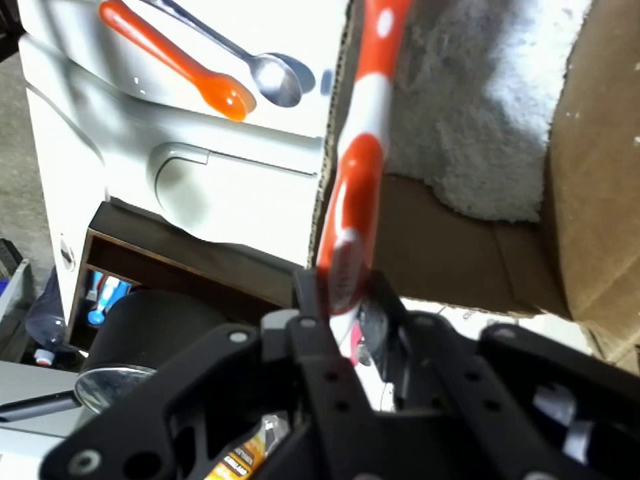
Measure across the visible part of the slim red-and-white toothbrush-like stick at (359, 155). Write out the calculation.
Physical size ≈ 1.3 cm
Endpoints: (340, 153), (385, 159)
Apparent size = √((385 - 340)² + (159 - 153)²) = 45 px
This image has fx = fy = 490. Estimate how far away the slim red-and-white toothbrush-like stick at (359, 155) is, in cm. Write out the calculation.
Distance = focal length · physical size / apparent size = 490 · 1.3 / 45 = 14.2 cm
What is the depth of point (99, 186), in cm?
62.5
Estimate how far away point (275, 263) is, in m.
0.64
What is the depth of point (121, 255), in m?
0.61
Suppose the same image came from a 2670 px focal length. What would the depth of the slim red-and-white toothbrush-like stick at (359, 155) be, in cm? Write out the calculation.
Distance = focal length · physical size / apparent size = 2670 · 1.3 / 45 = 77.1 cm
